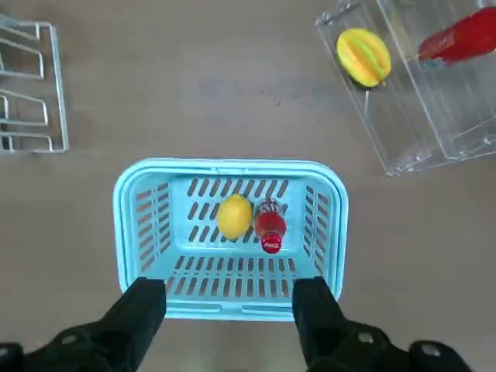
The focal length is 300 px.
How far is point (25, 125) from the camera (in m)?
0.573
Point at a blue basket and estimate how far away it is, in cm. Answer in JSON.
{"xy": [228, 163], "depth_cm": 39.9}
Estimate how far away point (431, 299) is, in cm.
62.0
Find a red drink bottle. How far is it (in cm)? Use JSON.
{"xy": [269, 225], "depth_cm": 44.4}
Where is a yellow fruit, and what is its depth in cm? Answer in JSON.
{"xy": [235, 215], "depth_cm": 53.3}
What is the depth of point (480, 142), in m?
0.553
